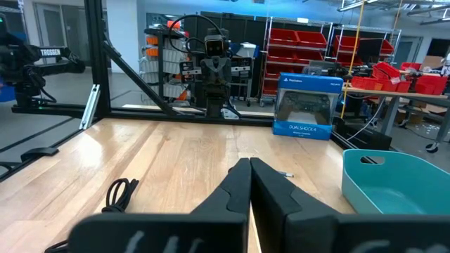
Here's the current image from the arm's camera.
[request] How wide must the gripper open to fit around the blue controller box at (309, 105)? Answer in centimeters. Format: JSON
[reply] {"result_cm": 16.3}
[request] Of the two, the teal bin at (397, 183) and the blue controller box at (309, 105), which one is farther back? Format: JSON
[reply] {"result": "blue controller box"}
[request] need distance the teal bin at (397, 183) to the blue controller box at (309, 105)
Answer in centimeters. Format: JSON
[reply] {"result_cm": 29.9}
